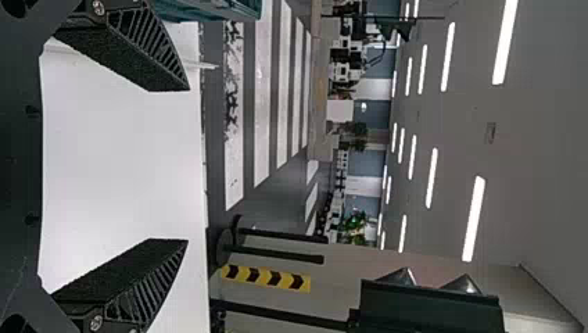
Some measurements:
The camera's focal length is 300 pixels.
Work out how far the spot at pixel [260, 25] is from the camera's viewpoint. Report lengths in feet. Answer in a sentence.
Its depth is about 10.1ft.
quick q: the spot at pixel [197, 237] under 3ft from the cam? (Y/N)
Y
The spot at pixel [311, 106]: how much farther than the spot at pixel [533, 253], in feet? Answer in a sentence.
It's 13.2ft deeper.
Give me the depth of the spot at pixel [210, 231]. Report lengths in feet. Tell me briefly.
7.8ft.
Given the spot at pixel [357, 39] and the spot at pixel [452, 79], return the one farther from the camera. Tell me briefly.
The spot at pixel [357, 39], I'd say.
